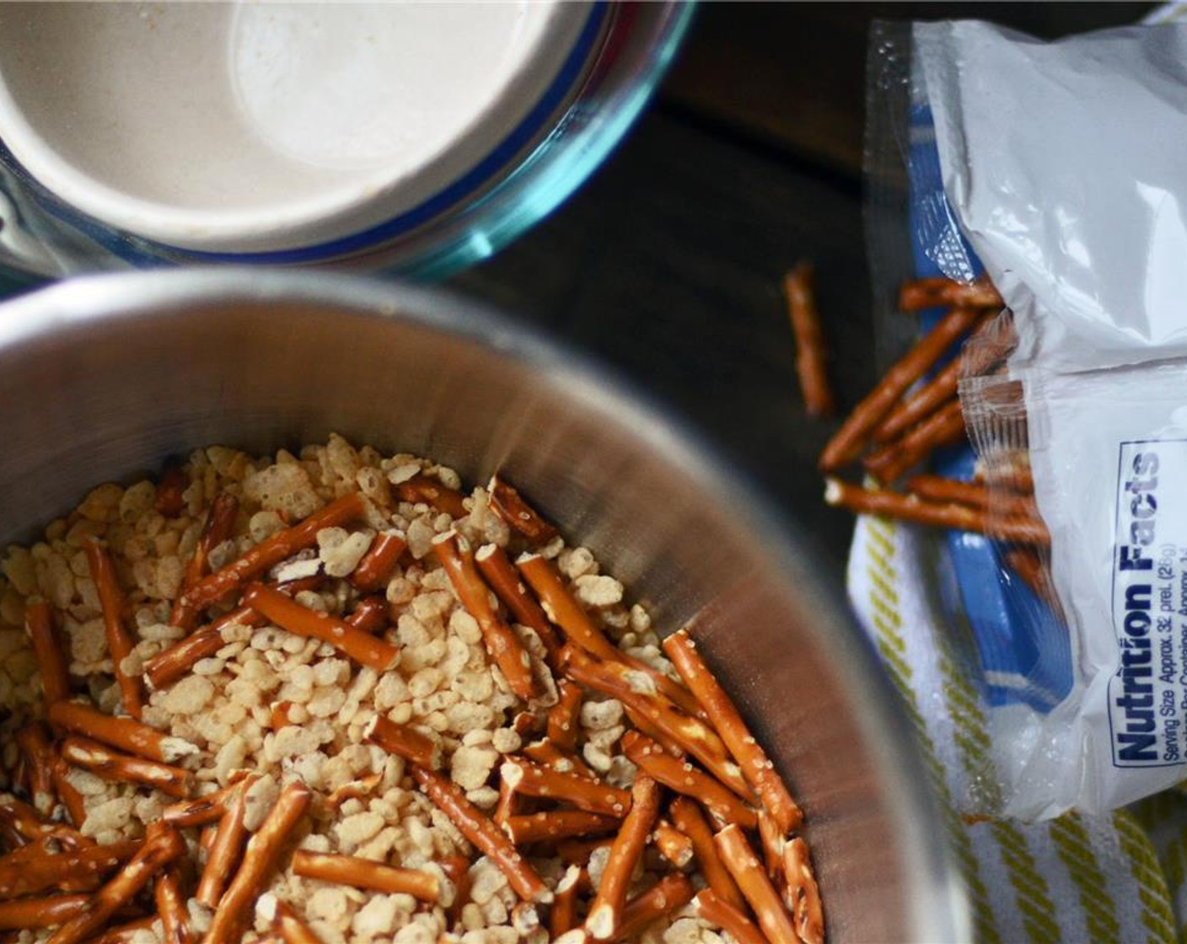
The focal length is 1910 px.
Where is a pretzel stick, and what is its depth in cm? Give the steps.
Location: (933, 512)
Endpoints: (824, 493), (1050, 536)
Apparent size = √((1050 − 824)² + (536 − 493)²) = 230 px
True size ≈ 5.2 cm
Distance from the camera = focal length × true size / apparent size = 1910 × 5.2 / 230 = 43.2 cm
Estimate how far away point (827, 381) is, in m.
0.472
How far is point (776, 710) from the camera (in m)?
0.373
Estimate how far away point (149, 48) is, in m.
0.395
